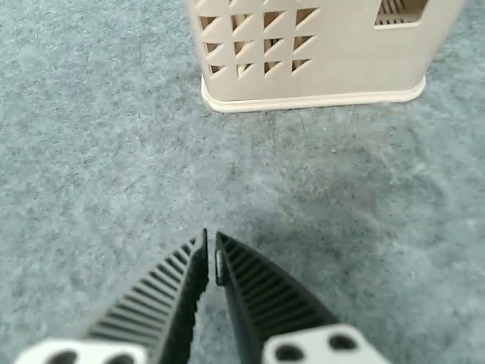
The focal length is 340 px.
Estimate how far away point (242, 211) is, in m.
0.18
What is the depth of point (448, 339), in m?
0.15
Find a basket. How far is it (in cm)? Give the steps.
Position in the image: (318, 68)
Opposite edges: (198, 56), (433, 56)
Size in the image = 433 - 198 = 235 px
Real size ≈ 12.6 cm
Distance from the camera = focal length × real size / size in the image = 340 × 12.6 / 235 = 18.2 cm
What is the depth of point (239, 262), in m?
0.11
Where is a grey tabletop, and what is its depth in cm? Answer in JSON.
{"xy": [92, 152], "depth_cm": 21.0}
